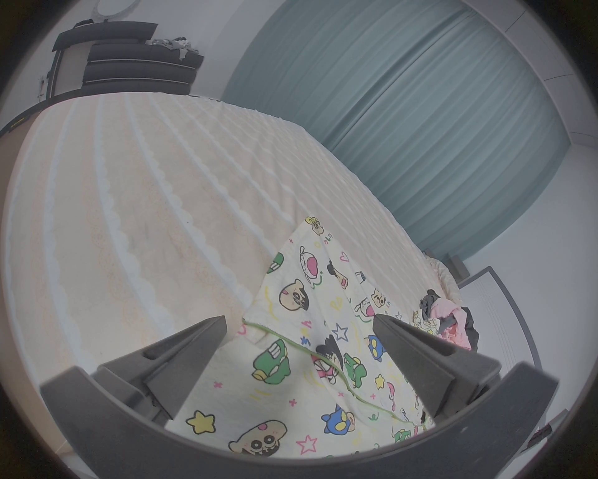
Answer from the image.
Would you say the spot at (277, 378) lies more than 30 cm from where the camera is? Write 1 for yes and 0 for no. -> 0
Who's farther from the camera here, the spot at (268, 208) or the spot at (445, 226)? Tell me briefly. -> The spot at (445, 226) is more distant.
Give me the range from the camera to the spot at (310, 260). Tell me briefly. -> Maybe 25 cm.
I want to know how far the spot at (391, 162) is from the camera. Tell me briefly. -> Somewhere near 119 cm.
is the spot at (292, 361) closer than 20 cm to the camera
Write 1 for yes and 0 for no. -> 1
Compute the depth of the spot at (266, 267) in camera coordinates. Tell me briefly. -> 20 cm from the camera.
